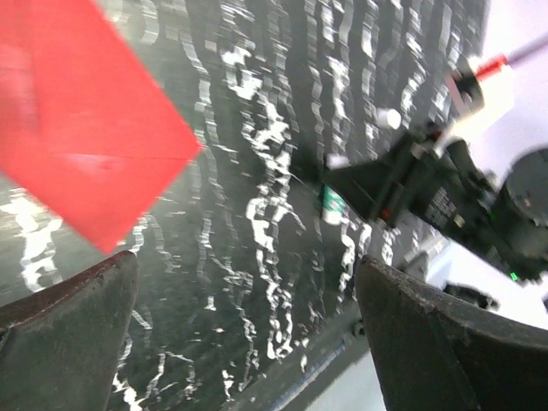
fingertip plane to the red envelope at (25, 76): 0.109 m.
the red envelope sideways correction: 0.123 m to the left.
